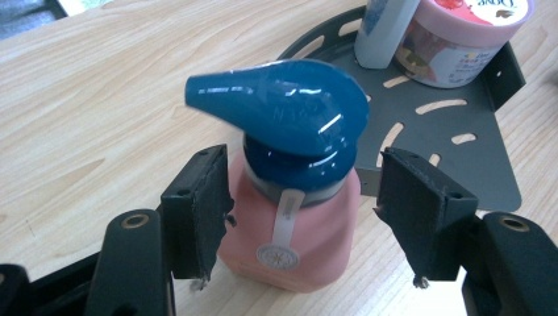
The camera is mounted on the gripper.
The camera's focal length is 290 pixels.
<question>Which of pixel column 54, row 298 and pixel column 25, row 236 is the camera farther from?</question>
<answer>pixel column 25, row 236</answer>
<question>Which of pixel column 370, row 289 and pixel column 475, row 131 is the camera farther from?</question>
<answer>pixel column 475, row 131</answer>
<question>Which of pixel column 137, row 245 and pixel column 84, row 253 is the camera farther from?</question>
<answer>pixel column 84, row 253</answer>
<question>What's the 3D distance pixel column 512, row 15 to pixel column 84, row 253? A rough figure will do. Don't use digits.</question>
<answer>thirty-seven centimetres</answer>
